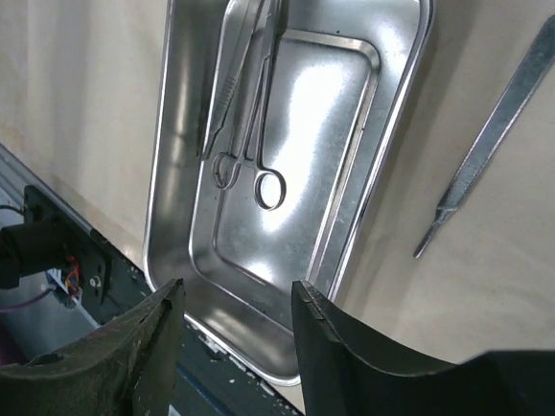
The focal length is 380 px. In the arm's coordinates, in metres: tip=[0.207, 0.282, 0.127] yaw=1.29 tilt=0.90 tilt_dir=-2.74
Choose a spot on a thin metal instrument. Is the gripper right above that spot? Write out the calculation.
Thin metal instrument: at (537, 62)
Spot straight below the gripper: (351, 235)
Offset right in the picture ≈ 0.081 m
Offset up in the picture ≈ 0.091 m
Picture right, in the arm's axes = (cos(yaw), sin(yaw)) = (cos(1.29), sin(1.29)) = (0.277, 0.961)
Picture up, in the arm's axes = (-sin(yaw), cos(yaw)) = (-0.961, 0.277)
Move = offset right * picture right + offset up * picture up = 0.081 * (0.277, 0.961) + 0.091 * (-0.961, 0.277) = (-0.065, 0.103) m
Goal = tip + move = (0.207, 0.282) + (-0.065, 0.103) = (0.142, 0.385) m
Distance to move = sqrt((-0.065)^2 + 0.103^2) = 0.122 m
Lined up (within 0.02 m)? 0.122 >= 0.02, so no
